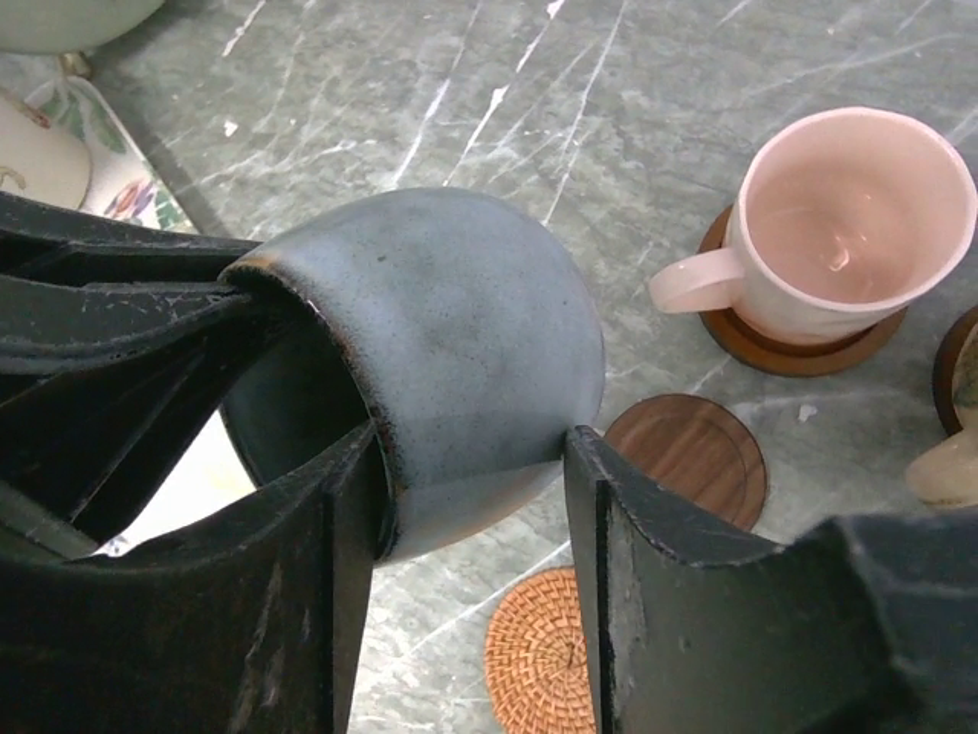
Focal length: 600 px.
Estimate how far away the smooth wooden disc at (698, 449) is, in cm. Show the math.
Real size ≈ 8.2 cm
Opposite edges: (627, 411), (767, 487)
Size in pixels = √((767 − 627)² + (487 − 411)²) = 159 px
Depth = focal length × real size ÷ size in pixels = 600 × 8.2 ÷ 159 = 30.9 cm
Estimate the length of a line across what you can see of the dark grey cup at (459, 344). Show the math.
Real size ≈ 11.1 cm
Opposite edges: (237, 450), (584, 286)
Size in pixels = √((584 − 237)² + (450 − 286)²) = 384 px
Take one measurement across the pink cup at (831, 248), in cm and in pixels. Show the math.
Real size ≈ 8.0 cm
Opposite edges: (746, 176), (901, 308)
Size in pixels = √((901 − 746)² + (308 − 176)²) = 204 px
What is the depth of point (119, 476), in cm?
13.7
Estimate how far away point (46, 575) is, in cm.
4.1
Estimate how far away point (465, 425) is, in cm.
12.7
